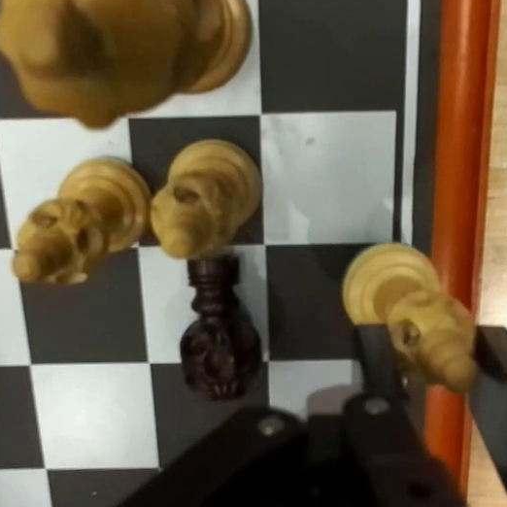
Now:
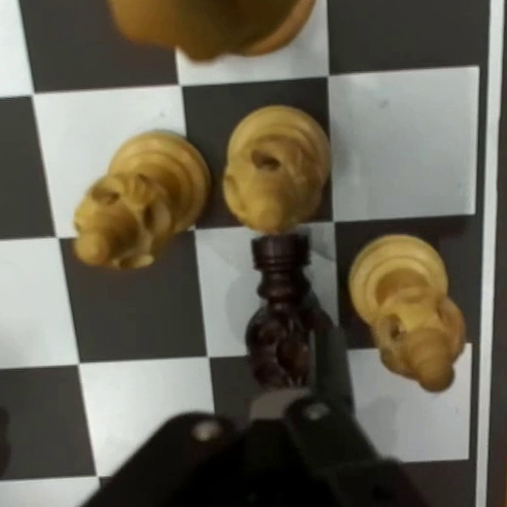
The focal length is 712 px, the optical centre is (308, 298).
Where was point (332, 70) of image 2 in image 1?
[264, 109]
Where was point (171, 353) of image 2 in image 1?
[115, 358]
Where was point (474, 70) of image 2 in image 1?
[392, 114]
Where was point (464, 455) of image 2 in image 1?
hidden
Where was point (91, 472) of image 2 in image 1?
[40, 465]
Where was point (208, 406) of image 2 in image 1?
[148, 408]
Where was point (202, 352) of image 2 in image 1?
[143, 358]
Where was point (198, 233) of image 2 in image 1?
[142, 250]
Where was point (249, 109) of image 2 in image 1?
[188, 141]
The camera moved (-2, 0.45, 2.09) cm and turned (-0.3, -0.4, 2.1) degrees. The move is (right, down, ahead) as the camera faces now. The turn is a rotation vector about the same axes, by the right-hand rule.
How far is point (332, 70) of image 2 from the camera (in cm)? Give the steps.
Same point in image 1: (264, 109)
Lens distortion: small
With the camera's turn undone = (264, 109) rotated by (0.3, 0.4, -2.1) degrees = (262, 107)
Shift in x = 262 − 332 = -70 px
Pixels from centre = 262 − 308 = -46 px
Depth = (focal length × move right − pixels from centre × move ahead) / shift = (712 × (-2) − (-46) × 2.09) / (-70) = (-1424 − (-96.14)) / (-70) = -1327.86 / (-70) = 19.0 cm
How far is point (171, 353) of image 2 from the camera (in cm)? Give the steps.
Same point in image 1: (115, 358)
Lens distortion: small
With the camera's turn undone = (115, 358) rotated by (0.3, 0.4, -2.1) degrees = (123, 361)
Shift in x = 123 − 171 = -48 px
Pixels from centre = 123 − 308 = -185 px
Depth = (focal length × move right − pixels from centre × move ahead) / shift = (712 × (-2) − (-185) × 2.09) / (-48) = (-1424 − (-386.65)) / (-48) = -1037.35 / (-48) = 21.6 cm
